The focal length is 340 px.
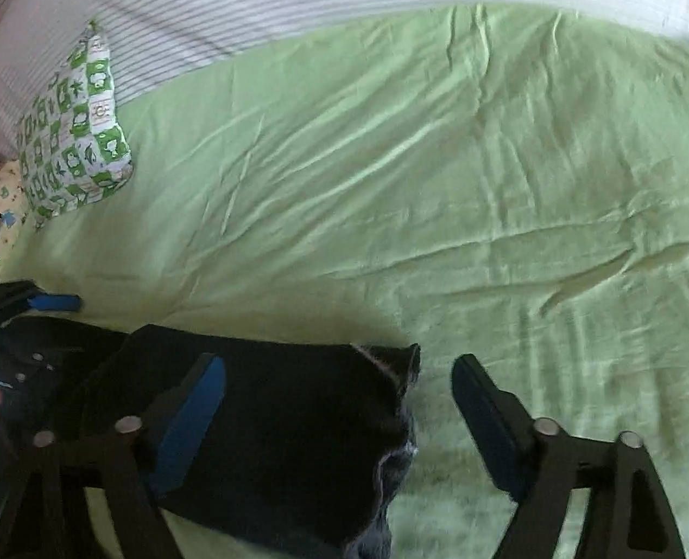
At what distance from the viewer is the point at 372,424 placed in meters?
0.119

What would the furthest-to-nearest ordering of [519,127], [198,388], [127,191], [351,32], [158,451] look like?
[127,191], [351,32], [519,127], [198,388], [158,451]

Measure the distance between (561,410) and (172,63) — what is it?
47.6cm

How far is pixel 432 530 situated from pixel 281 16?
41.2 cm

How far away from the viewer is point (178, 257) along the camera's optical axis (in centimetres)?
25.8

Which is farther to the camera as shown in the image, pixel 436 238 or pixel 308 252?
pixel 308 252

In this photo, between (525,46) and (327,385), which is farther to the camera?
(525,46)

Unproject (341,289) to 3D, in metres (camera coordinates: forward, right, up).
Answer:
(0.171, -0.001, -0.005)

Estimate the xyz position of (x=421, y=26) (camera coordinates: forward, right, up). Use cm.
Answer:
(23.0, 7.0, 22.5)

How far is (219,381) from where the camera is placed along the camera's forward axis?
0.106 meters

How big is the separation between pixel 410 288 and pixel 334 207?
7.5cm

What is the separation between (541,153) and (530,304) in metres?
0.095

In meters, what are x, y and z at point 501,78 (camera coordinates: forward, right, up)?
(0.194, 0.117, 0.146)

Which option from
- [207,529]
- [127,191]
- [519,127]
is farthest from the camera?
[127,191]

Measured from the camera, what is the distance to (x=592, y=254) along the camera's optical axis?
125 mm

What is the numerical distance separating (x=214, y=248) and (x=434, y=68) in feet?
0.736

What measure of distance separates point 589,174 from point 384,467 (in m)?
0.178

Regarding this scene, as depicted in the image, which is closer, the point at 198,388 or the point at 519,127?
the point at 198,388

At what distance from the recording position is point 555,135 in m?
0.160

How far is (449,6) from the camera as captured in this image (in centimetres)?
22.2

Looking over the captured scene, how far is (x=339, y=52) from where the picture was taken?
0.835 feet

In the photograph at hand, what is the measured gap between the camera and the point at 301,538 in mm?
104

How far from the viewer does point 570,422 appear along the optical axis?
10.1 cm
